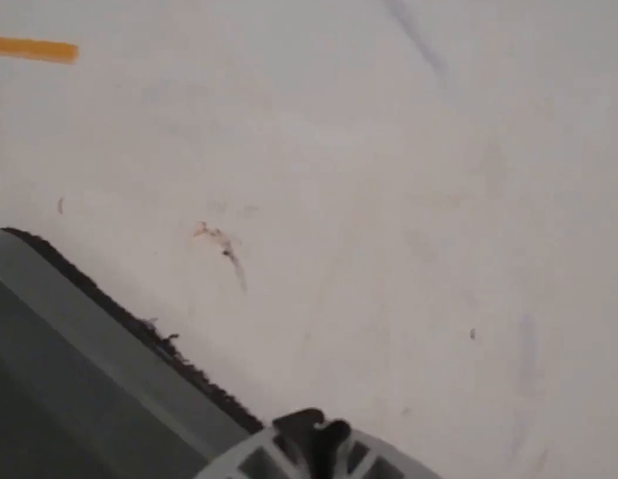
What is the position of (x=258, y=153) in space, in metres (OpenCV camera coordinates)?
(-0.009, -0.016, 0.107)

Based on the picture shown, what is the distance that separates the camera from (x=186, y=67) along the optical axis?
0.11 meters

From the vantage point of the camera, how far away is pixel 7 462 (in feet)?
0.38

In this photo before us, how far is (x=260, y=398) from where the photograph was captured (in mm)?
121

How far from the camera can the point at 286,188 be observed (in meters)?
0.11

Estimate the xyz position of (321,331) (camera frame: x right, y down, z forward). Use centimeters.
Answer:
(0.2, 1.8, 11.2)

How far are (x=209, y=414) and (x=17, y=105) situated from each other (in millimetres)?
78

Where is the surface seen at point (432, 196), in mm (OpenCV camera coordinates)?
(21, -8, 99)

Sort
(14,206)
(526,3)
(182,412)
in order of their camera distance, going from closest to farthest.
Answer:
(526,3) < (182,412) < (14,206)

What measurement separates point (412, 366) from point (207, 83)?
66 millimetres

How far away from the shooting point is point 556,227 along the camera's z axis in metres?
0.09

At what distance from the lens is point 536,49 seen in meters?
0.09

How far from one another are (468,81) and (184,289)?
69mm

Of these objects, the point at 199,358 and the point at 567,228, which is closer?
the point at 567,228

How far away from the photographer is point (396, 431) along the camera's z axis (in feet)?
0.37

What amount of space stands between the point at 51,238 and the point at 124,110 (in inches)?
1.42

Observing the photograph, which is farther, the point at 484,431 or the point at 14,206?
the point at 14,206

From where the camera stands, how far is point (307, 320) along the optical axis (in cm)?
11.3

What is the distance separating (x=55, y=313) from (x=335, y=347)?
0.06 metres

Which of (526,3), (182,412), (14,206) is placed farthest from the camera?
(14,206)

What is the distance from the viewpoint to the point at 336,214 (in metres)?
0.10

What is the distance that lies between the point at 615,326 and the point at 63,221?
114 mm

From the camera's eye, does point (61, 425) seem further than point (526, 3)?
Yes
